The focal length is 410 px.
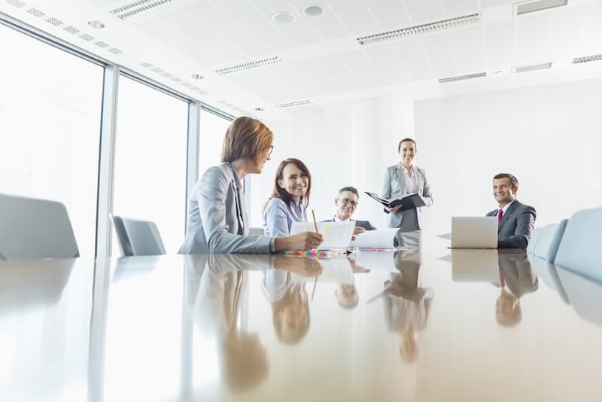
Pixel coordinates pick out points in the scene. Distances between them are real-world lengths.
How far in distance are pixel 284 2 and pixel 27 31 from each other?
9.00 ft

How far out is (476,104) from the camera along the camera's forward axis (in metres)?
6.88

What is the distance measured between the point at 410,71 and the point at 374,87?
74cm

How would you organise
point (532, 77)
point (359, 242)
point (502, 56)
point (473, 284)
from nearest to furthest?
1. point (473, 284)
2. point (359, 242)
3. point (502, 56)
4. point (532, 77)

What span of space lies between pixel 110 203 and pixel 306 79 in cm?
307

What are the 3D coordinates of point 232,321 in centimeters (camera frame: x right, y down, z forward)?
(-4, 7, 24)

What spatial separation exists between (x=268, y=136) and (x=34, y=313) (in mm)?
1882

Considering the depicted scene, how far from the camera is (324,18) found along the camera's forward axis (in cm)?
406

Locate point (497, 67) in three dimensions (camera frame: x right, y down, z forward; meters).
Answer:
(2.61, -1.77, 5.40)

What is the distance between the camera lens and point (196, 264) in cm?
91

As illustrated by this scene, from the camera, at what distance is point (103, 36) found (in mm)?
4391

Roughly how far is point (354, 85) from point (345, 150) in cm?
186

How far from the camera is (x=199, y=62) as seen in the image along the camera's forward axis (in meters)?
5.11

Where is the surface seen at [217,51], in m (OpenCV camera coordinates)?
(-0.99, -1.76, 4.79)

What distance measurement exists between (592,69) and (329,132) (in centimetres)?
418

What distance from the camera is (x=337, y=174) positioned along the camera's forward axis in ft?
25.1

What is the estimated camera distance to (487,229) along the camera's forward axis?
86.9 inches

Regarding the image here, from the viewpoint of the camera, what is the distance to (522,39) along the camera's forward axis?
456 centimetres

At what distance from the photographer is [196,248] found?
183 cm

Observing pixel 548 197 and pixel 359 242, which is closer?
pixel 359 242

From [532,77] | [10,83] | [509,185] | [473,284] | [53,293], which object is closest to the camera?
[53,293]

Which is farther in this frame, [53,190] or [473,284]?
[53,190]

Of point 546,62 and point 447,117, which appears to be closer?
point 546,62
